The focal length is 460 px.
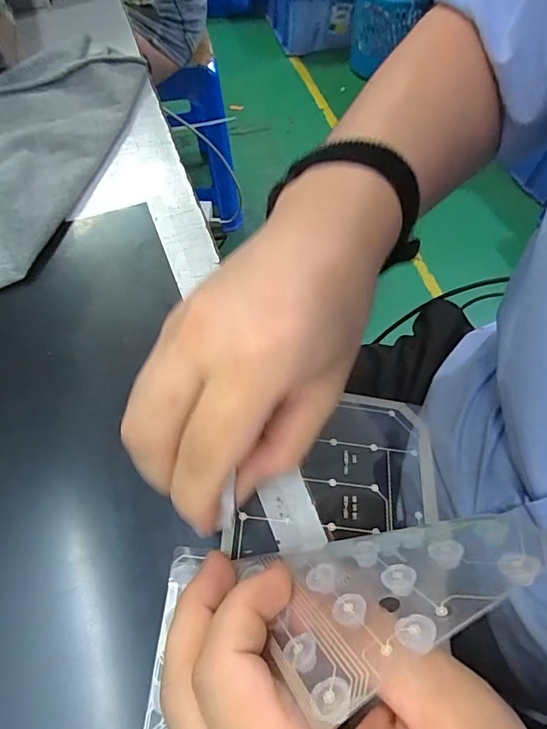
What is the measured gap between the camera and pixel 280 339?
14.8cm

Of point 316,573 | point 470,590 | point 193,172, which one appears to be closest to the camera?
point 470,590

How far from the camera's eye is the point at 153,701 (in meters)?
0.163

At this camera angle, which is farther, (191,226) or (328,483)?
(191,226)

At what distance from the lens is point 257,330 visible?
147 millimetres

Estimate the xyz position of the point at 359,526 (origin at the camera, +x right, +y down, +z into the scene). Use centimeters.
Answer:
(3.6, 6.9, 19.9)

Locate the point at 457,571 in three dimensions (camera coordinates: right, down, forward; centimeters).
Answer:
(5.5, 6.3, 14.3)

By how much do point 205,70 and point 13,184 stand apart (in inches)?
38.39

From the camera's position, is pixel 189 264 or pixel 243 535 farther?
pixel 189 264

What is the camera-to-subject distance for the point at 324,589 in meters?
0.154

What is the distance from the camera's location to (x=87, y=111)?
301 mm

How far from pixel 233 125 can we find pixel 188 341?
1.775 meters

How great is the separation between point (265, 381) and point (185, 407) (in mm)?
29

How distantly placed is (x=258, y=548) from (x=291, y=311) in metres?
0.102

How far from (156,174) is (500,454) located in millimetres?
280

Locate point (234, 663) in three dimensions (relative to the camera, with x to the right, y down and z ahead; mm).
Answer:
(-11, 81, 124)

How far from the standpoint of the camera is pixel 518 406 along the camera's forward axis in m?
0.236

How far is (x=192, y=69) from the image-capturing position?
1.020m

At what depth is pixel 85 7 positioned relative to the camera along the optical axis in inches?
15.04

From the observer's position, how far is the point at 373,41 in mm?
1783

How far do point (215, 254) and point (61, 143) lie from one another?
0.413 feet

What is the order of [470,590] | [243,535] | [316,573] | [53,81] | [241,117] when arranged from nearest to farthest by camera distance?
[470,590], [316,573], [243,535], [53,81], [241,117]

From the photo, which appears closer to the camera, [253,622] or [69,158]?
[253,622]
